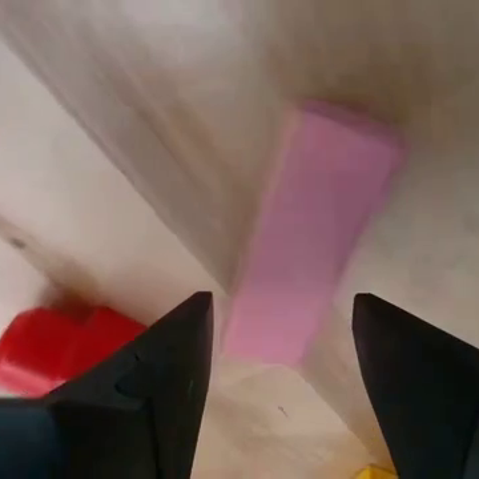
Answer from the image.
To push the red brick at (61, 349) off the nearer of the photo's left and right edges, which side of it do I poke, right or left?
Right.

Along the camera's left-right direction, which way would the long pink bar have to move to get closer to the red brick at (61, 349): right or left?
Left.

